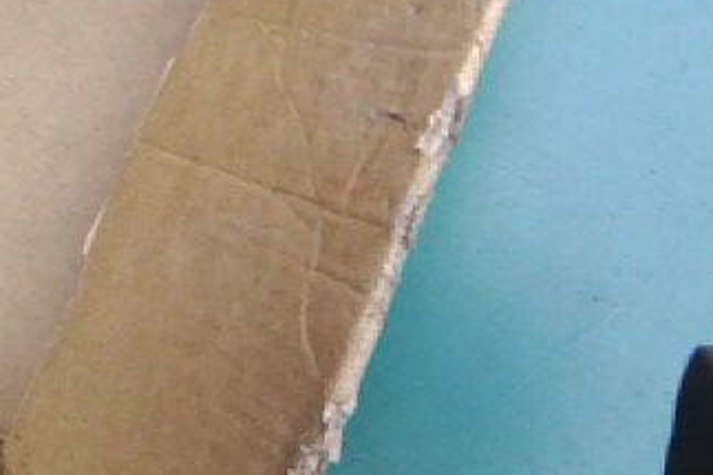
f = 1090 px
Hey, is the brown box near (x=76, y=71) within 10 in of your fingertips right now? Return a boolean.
True
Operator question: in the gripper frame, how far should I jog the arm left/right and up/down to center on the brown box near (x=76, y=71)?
2.7 in to the left, 1.0 in down
